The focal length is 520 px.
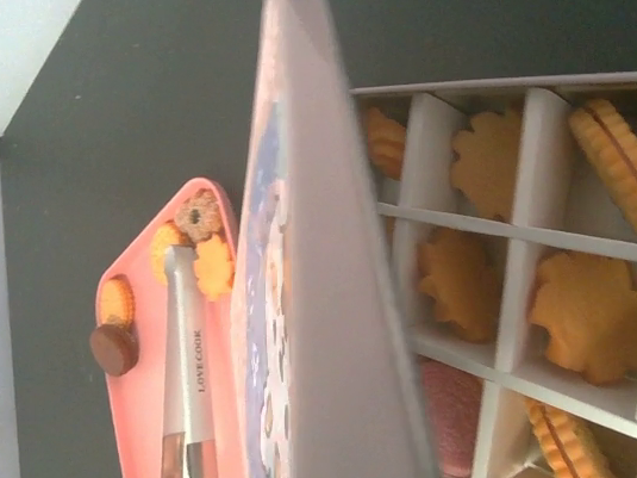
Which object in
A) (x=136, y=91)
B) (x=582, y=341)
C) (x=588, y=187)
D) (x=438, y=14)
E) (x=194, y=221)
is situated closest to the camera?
(x=582, y=341)

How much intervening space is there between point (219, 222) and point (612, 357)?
0.243m

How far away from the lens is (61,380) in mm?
575

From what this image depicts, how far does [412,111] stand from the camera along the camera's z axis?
187 mm

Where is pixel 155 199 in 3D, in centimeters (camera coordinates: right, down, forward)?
(-13.3, -3.2, 42.5)

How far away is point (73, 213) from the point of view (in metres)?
0.562

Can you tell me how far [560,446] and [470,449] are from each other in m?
0.038

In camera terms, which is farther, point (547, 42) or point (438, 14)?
point (438, 14)

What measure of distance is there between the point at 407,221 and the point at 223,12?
251 millimetres

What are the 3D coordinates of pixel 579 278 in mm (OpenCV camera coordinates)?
(84, 13, 163)

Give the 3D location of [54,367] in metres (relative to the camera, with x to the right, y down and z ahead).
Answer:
(-0.300, 0.146, 0.593)

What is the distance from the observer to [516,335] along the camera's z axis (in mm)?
158

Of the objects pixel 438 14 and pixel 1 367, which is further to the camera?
pixel 1 367

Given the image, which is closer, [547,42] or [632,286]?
[632,286]

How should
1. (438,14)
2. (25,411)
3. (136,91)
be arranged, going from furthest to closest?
1. (25,411)
2. (136,91)
3. (438,14)

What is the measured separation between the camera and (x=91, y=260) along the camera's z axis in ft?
1.714

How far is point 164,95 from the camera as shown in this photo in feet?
1.370

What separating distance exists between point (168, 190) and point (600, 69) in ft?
1.041

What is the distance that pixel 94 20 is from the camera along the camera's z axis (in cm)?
53.2

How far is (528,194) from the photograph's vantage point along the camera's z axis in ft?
0.504

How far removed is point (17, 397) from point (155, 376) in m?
0.407

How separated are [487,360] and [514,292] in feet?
0.085

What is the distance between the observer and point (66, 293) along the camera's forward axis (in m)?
0.573
